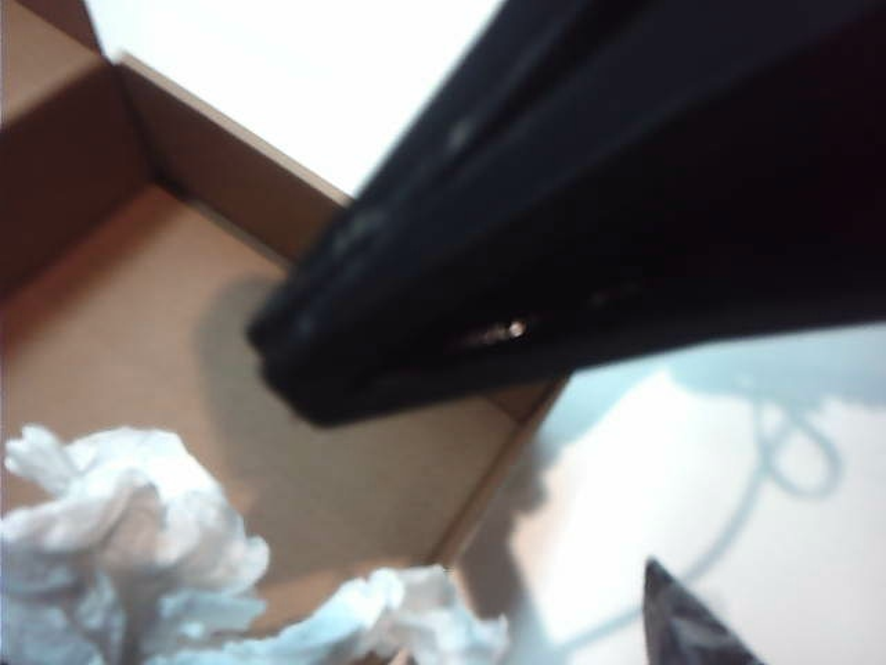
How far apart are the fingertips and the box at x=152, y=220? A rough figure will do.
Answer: 21 cm
